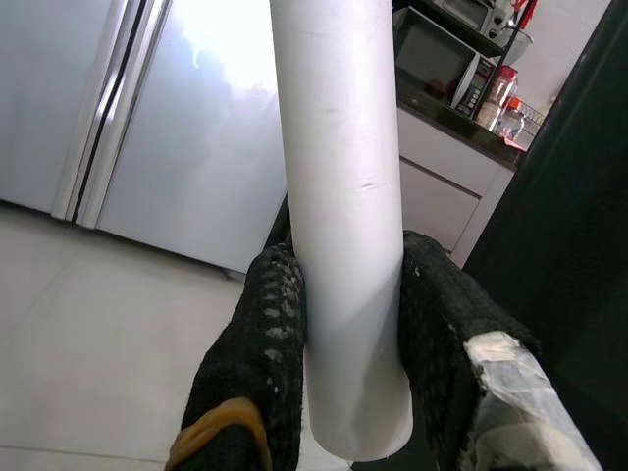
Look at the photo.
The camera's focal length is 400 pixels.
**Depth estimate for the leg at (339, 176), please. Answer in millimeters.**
79mm

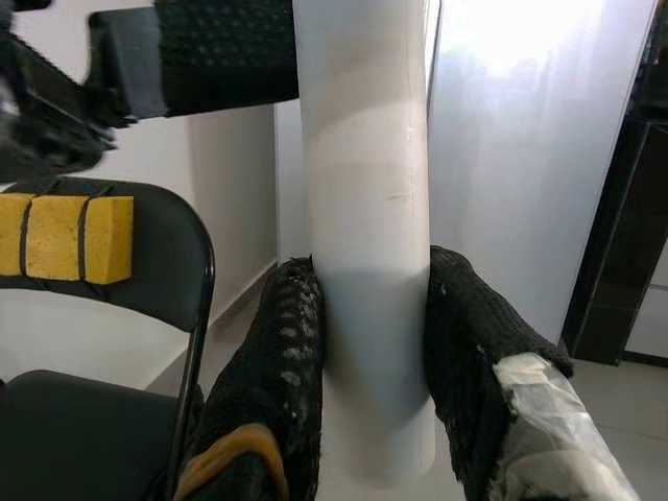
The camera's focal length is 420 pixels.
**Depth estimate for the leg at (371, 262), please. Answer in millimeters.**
80mm

